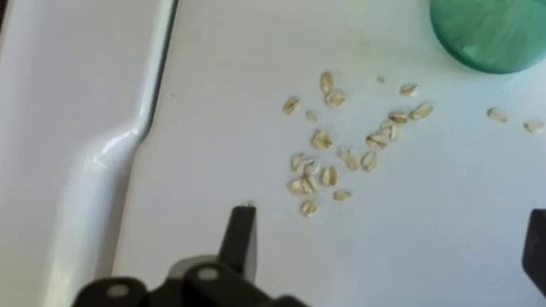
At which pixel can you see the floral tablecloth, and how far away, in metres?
not in this picture

Report the depth value at the surface at (89, 201). Measure in metres. Round it. Number only.
0.25

